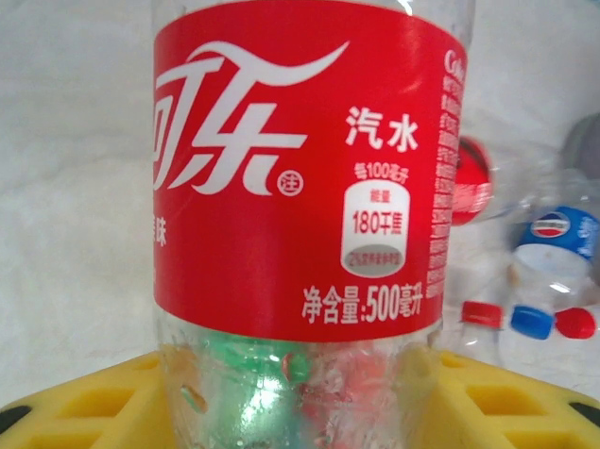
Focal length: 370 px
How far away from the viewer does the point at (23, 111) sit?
0.205 m

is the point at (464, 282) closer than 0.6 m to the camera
Yes

